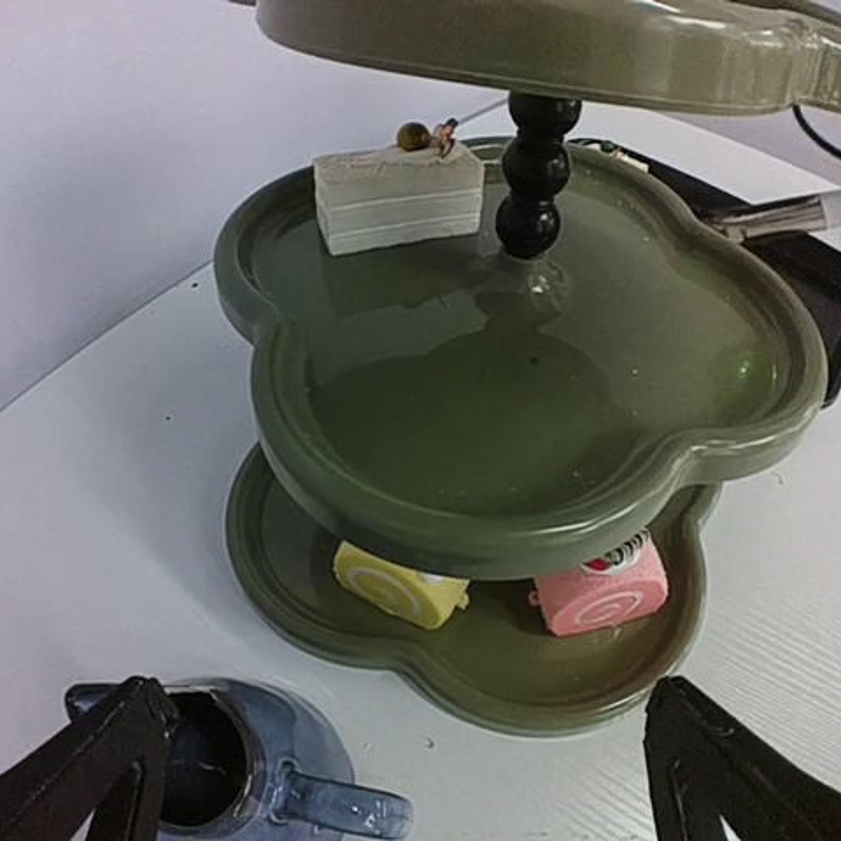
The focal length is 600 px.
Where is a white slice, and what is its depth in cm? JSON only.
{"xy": [398, 197], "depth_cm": 23.6}
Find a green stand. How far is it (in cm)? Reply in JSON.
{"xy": [533, 405], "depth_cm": 18.5}
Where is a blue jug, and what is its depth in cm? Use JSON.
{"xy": [246, 780], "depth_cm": 15.5}
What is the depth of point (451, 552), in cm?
14.4
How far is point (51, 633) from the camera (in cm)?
27.0
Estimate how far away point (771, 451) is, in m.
0.163
